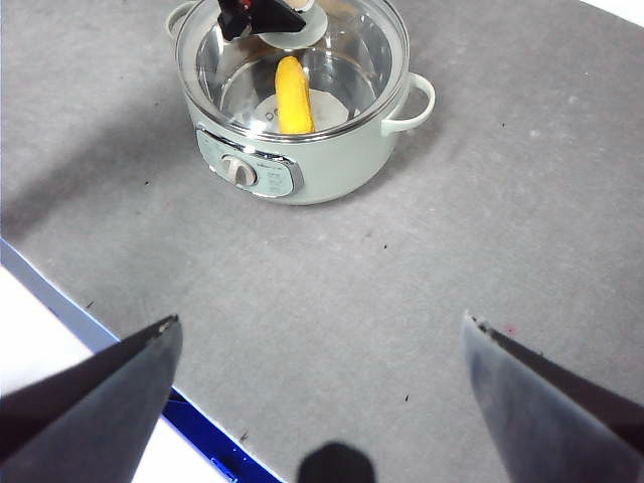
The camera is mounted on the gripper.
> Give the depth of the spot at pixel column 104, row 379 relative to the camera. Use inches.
About 3.5in
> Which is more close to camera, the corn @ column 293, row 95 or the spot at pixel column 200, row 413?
The spot at pixel column 200, row 413
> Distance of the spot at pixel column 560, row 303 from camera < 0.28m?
No
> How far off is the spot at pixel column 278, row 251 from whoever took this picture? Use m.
About 0.520m
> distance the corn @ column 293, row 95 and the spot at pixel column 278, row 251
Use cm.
About 17.8cm
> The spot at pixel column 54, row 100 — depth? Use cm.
About 61.0cm
